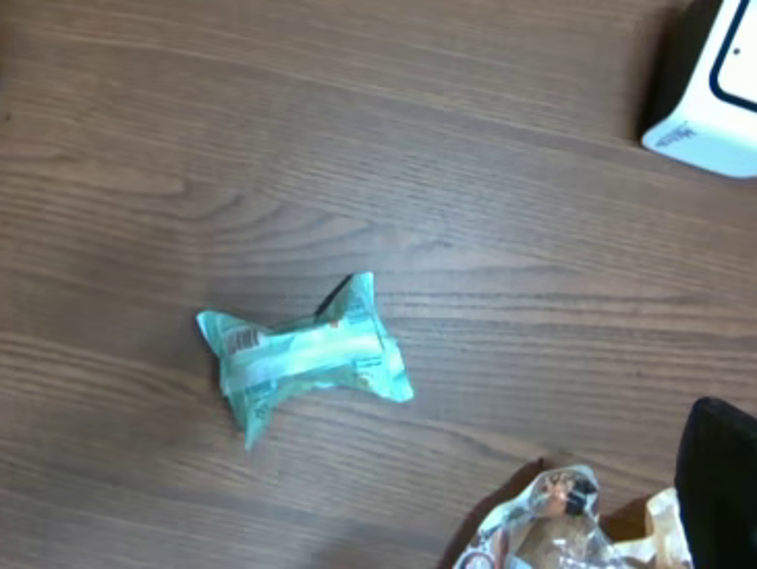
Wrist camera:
(1) Is the gripper currently to the right of the packet @ (332, 349), so that it must move left?
Solution: nope
(2) Ignoring left-right and up-down, how far ahead of the fingers along the tool axis is the packet @ (332, 349)?
Solution: around 25.4 centimeters
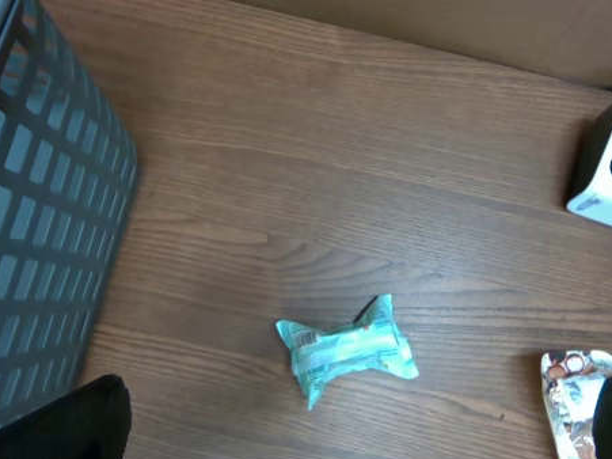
(3) Ignoring left-right and up-down, how far ahead of the fingers along the tool axis is the packet @ (364, 345)?
Solution: around 25.4 centimeters
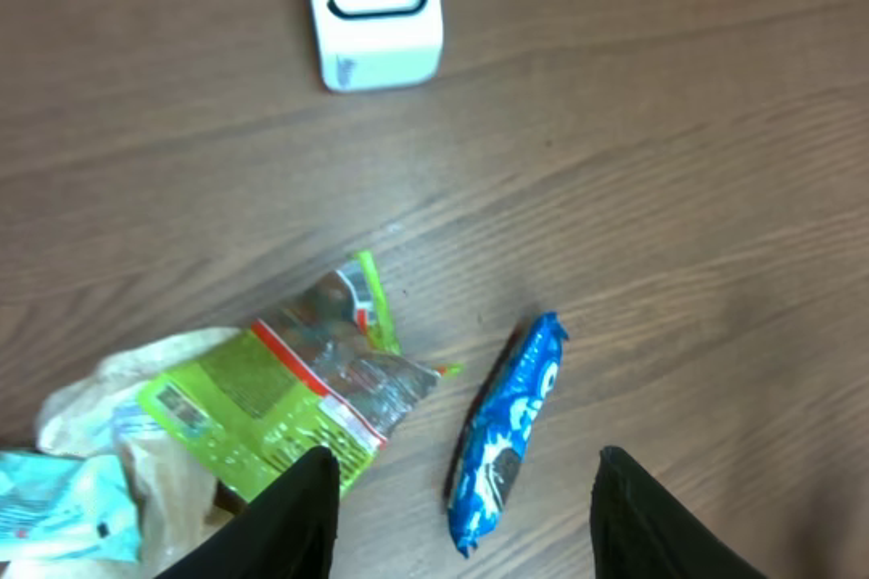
(4) Ignoring left-right and up-down, how far ahead of the fingers along the tool axis is the barcode @ (179, 407)?
Solution: around 19.5 centimeters
